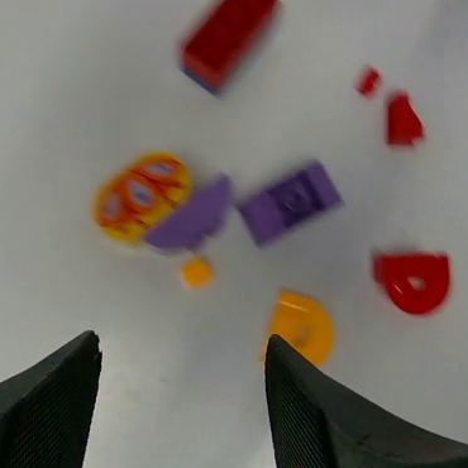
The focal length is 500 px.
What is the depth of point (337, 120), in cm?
33.2
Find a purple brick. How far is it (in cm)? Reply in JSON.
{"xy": [306, 192], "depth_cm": 30.9}
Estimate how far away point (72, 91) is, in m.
0.330
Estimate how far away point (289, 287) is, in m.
0.322
